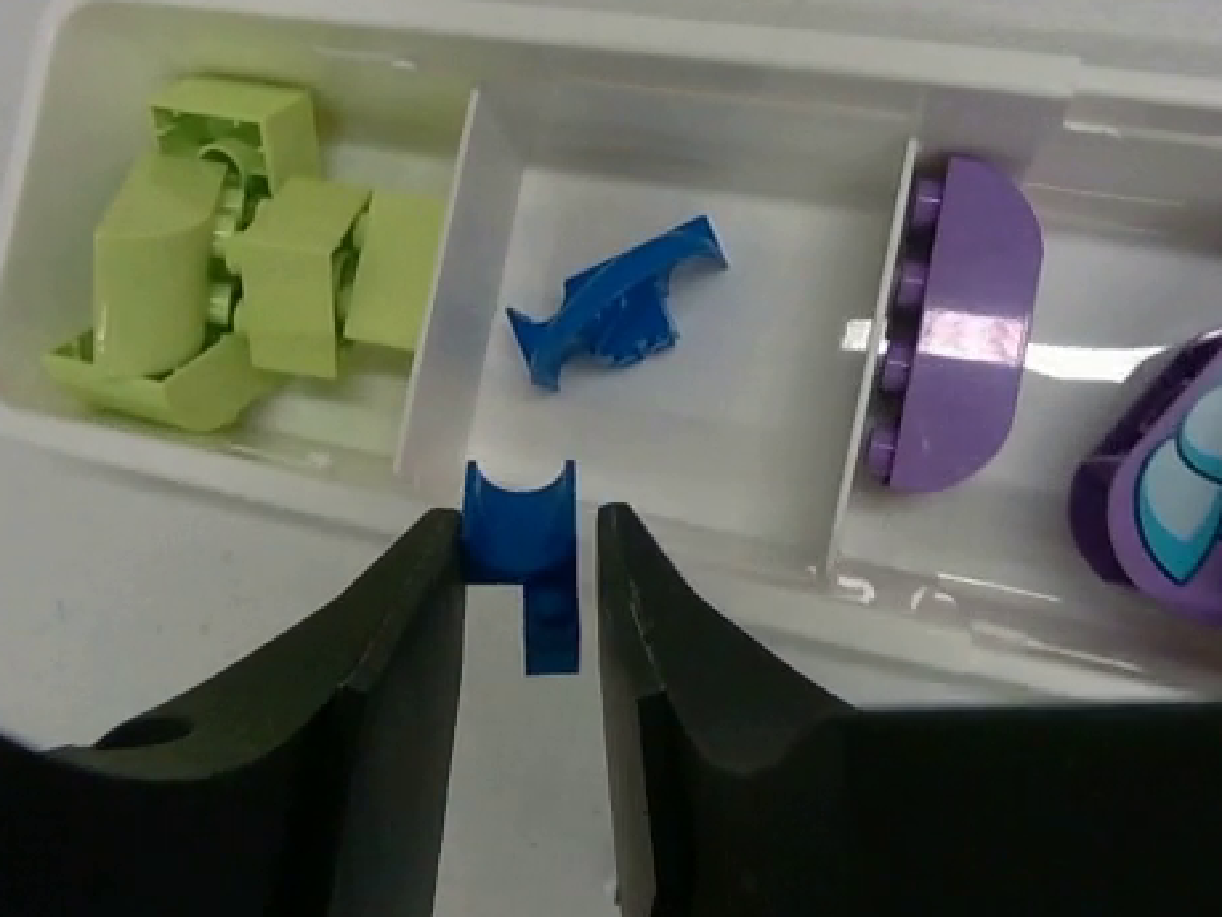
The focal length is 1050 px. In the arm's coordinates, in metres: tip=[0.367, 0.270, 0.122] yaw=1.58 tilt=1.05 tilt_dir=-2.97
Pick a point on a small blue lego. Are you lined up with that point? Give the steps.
Small blue lego: pixel (522, 546)
Spot straight below the gripper: (528, 528)
Error right in the picture ≈ -0.001 m
Error up in the picture ≈ -0.002 m
Picture right, in the arm's axes = (cos(yaw), sin(yaw)) = (cos(1.58), sin(1.58)) = (-0.009, 1.000)
Picture up, in the arm's axes = (-sin(yaw), cos(yaw)) = (-1.000, -0.009)
Move = error right · picture right + error up · picture up = -0.001 · (-0.009, 1.000) + (-0.002) · (-1.000, -0.009) = (0.002, -0.001) m
New position = tip + move = (0.367, 0.270) + (0.002, -0.001) = (0.369, 0.269) m
Length of the move = √(0.002² + (-0.001)²) = 0.002 m
Lined up (within 0.02 m)? 0.002 < 0.02, so yes
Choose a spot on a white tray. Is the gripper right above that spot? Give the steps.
White tray: pixel (644, 67)
Spot straight below the gripper: (528, 528)
Error right in the picture ≈ 0.012 m
Error up in the picture ≈ 0.083 m
Picture right, in the arm's axes = (cos(yaw), sin(yaw)) = (cos(1.58), sin(1.58)) = (-0.009, 1.000)
Picture up, in the arm's axes = (-sin(yaw), cos(yaw)) = (-1.000, -0.009)
Move = error right · picture right + error up · picture up = 0.012 · (-0.009, 1.000) + 0.083 · (-1.000, -0.009) = (-0.083, 0.011) m
New position = tip + move = (0.367, 0.270) + (-0.083, 0.011) = (0.284, 0.281) m
Length of the move = √((-0.083)² + 0.011²) = 0.084 m
Lined up (within 0.02 m)? 0.084 ≥ 0.02, so no
